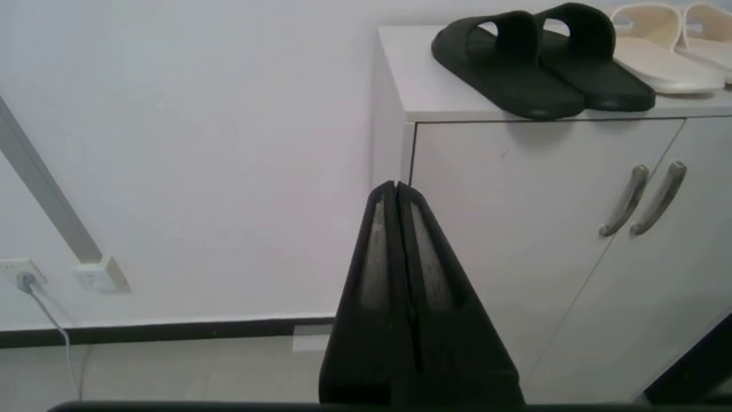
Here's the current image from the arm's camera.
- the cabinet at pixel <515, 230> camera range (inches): 16.9
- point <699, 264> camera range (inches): 20.1
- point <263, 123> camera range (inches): 25.2
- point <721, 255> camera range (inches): 19.8
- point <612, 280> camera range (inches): 20.1
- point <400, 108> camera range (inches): 13.4
